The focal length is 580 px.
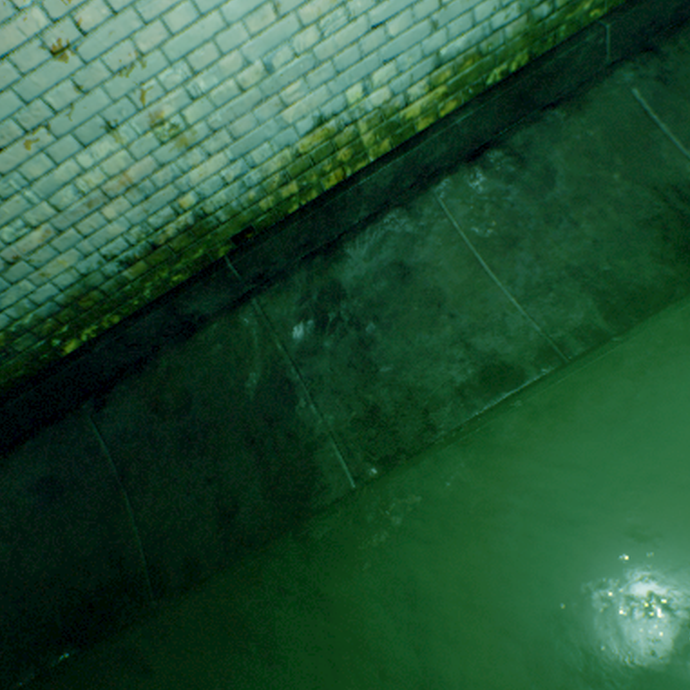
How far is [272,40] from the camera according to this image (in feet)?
9.34

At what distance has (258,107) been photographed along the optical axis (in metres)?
3.02

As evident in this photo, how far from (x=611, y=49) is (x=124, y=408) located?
3.57 m

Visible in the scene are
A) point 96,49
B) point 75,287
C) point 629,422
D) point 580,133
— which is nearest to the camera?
point 96,49

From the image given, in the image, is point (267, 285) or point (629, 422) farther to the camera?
point (267, 285)

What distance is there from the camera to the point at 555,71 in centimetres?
346

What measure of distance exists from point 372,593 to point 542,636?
789 millimetres

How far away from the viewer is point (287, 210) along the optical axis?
3479 mm

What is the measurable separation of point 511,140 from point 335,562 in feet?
8.53

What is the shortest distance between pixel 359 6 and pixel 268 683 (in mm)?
3273

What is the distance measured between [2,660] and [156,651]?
95 centimetres

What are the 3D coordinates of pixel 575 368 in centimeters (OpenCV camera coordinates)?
(119, 13, 302)

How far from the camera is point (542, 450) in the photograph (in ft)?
9.37

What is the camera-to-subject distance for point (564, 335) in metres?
3.03

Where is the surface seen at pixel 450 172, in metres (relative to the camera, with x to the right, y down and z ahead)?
(0.62, -1.01, 3.55)

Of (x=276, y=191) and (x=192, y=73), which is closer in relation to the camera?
(x=192, y=73)

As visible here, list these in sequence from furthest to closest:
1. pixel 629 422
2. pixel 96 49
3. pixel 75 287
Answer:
pixel 75 287 → pixel 629 422 → pixel 96 49

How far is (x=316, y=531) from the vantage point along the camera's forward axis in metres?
3.03

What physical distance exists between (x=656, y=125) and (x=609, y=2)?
735 millimetres

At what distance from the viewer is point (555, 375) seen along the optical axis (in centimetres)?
299

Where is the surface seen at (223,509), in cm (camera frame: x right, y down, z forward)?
(-68, 93, 315)

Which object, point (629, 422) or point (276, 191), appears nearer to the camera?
point (629, 422)

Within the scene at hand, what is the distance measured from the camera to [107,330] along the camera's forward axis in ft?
11.5
